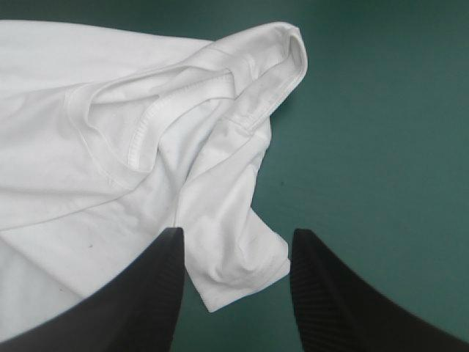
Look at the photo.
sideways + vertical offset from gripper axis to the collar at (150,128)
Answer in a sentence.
It's 8.3 centimetres left and 2.4 centimetres down in the gripper's frame.

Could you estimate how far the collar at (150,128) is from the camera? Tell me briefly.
That's 35.2 centimetres.

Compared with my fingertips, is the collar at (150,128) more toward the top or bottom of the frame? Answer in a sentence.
The collar at (150,128) is closer to the top edge than the fingertips.

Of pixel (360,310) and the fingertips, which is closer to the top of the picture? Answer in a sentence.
The fingertips are closer to the top edge than pixel (360,310).

